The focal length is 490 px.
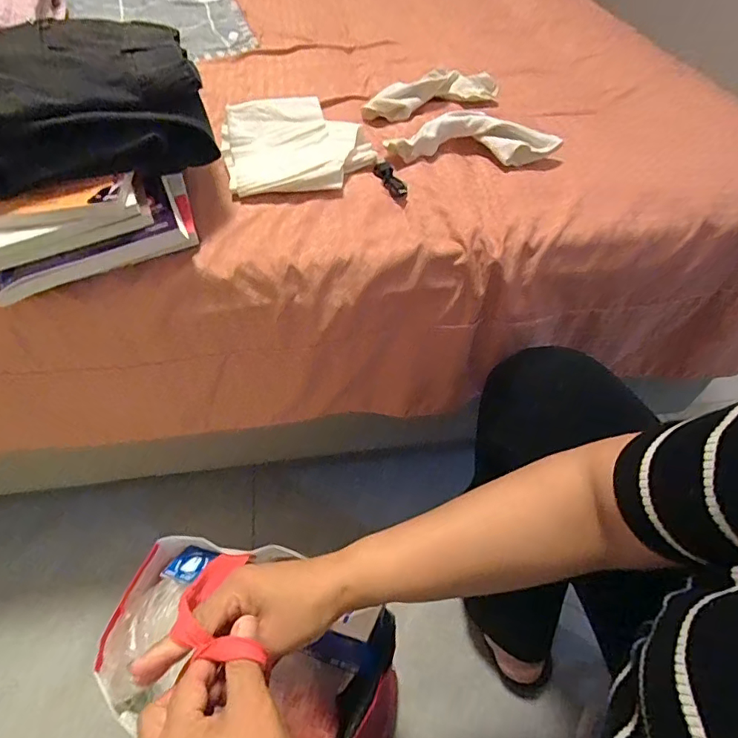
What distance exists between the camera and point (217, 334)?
511mm

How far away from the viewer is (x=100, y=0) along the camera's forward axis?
0.94m

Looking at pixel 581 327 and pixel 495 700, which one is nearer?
pixel 581 327

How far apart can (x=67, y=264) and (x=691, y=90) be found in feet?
2.60

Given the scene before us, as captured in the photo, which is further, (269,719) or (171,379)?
(171,379)

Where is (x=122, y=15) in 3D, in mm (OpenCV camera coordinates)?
(-480, -689, 951)

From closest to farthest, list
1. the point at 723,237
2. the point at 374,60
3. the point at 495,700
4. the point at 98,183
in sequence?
the point at 98,183 → the point at 723,237 → the point at 495,700 → the point at 374,60

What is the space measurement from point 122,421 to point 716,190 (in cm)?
71.7

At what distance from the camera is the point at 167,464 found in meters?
0.77

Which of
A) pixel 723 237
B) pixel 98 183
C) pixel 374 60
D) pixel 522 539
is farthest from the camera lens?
pixel 374 60

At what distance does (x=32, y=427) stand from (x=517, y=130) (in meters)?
0.66

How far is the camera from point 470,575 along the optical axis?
35.1 centimetres

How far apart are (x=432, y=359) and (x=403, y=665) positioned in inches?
17.64

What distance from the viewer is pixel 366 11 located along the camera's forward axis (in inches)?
37.83

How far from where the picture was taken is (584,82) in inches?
27.65

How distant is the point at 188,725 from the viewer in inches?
10.84

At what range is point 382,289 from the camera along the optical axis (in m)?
0.50

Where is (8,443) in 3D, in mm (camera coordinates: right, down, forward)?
(-437, 90, 591)

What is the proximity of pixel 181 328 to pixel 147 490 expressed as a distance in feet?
1.51

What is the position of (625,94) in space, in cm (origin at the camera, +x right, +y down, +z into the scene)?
(35.1, -37.6, 66.8)

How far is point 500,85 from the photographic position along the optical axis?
0.69m

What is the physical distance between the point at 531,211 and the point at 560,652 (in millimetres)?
592

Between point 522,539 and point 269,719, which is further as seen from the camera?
point 522,539
